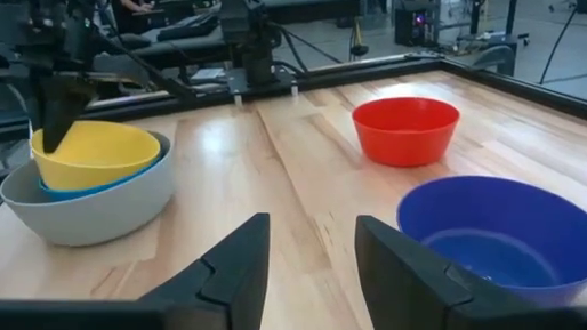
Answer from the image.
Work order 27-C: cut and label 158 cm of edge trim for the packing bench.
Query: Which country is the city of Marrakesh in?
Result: Marrakesh is in Morocco.
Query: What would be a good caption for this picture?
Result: Colourful bowls on a wooden robot workbench
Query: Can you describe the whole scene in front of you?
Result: A light wooden tabletop holds several colourful bowls, with a red one and a dark blue one on the right and a nested stack on the left made up of a yellow bowl, a blue one and a grey one. My black gripper fingers show at the bottom edge, and another dark gripper reaches the yellow bowl. Behind the table is a workspace with black frames, cables and equipment.
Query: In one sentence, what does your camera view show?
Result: It shows plastic-looking bowls in several colours on a wooden table, with dark gripper fingers in the foreground and another gripper at the stack on the left.
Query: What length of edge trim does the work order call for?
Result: The work order calls for 158 cm of edge trim.
Query: Is it the case that the point at (251, 88) lies farther from the camera than the point at (118, 180)? (Y/N)
Result: Y
Query: what's the gap in depth from the point at (181, 154) to the point at (501, 49)
In cm, please. Answer in a sentence.
Result: The distance from the camera to the point at (501, 49) minus the distance to the point at (181, 154) comes out to 18.2 cm.
